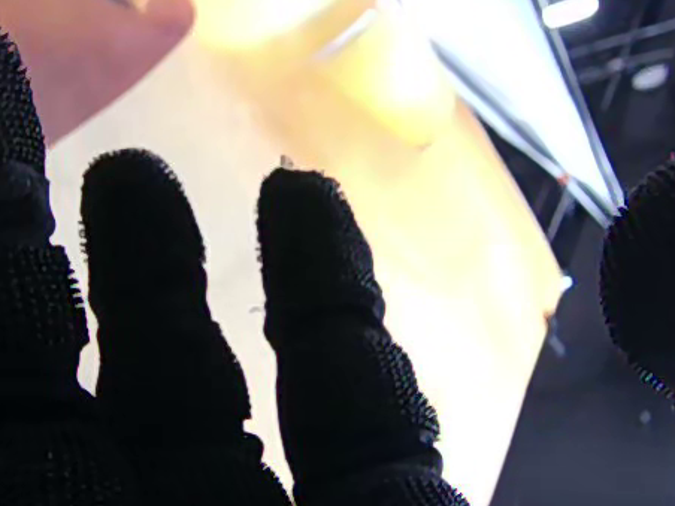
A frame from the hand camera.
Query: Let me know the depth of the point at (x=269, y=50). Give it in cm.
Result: 108.1 cm.
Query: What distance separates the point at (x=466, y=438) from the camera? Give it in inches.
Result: 47.5 in.
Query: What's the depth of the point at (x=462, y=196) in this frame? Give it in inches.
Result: 53.2 in.
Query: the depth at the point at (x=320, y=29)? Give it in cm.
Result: 116.5 cm.
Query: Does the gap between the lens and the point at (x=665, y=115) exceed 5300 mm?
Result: No.
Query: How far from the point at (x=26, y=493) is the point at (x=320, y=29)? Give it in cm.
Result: 113.1 cm.
